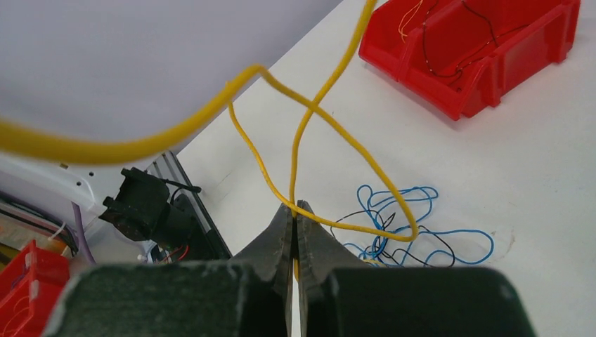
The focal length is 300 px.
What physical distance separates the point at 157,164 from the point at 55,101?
0.757 ft

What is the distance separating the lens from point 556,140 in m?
0.314

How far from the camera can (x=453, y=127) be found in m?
0.385

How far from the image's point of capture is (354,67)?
565 millimetres

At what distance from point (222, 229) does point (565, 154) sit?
1.461ft

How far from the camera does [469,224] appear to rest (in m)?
0.309

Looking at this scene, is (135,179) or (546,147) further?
(135,179)

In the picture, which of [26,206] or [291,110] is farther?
[26,206]

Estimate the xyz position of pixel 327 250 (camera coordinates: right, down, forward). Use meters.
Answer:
(0.008, 0.022, 0.085)

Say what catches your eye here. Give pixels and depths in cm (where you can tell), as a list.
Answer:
- yellow cable [105,149]
- red bin [520,67]: 34.8 cm

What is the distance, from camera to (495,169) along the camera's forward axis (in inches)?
12.91

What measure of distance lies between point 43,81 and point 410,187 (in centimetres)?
67.6

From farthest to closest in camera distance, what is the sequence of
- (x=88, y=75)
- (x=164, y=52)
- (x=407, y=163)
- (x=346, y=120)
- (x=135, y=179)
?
(x=164, y=52)
(x=88, y=75)
(x=346, y=120)
(x=135, y=179)
(x=407, y=163)

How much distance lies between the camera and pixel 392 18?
496 mm

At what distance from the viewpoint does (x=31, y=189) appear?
2.046 feet

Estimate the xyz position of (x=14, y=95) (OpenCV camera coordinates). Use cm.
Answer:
(-52.5, -14.1, 55.6)

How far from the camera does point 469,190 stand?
0.328 meters

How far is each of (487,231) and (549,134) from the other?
131 millimetres
